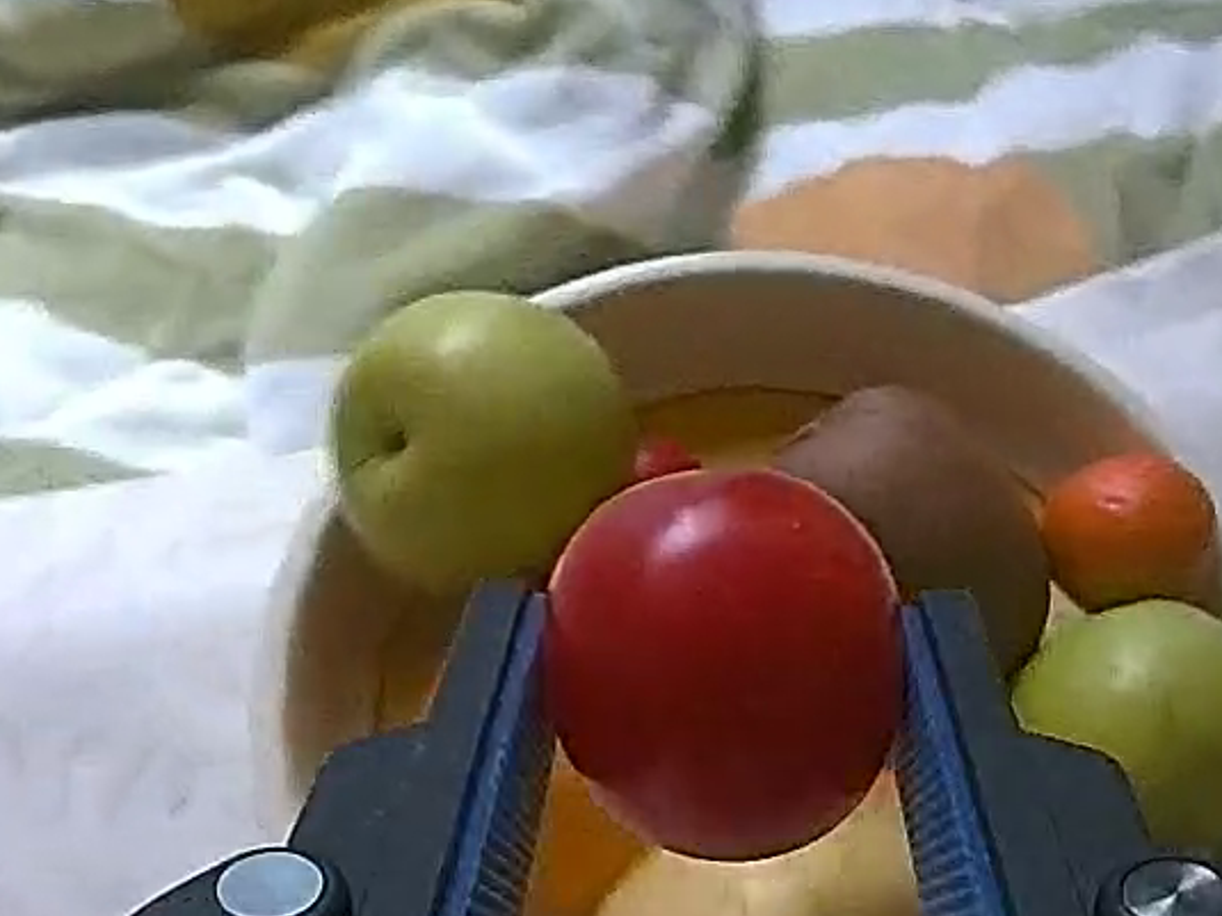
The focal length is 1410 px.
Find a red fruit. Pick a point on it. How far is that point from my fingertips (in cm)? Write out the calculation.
Where the fingertips would meet: pixel (726, 634), depth ≈ 13.1 cm
Red fruit: pixel (716, 617), depth ≈ 10.6 cm
Forward = object depth − fingertip depth = 10.6 − 13.1 = -2.5 cm
Right of the fingertips ≈ -0.1 cm
Down from the fingertips ≈ -0.8 cm
Distance = √(forward² + right² + down²) = √((-2.5)² + (-0.1)² + (-0.8)²) = 2.6 cm
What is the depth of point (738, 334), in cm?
30.6
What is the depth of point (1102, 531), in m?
0.26
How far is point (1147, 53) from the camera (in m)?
0.65
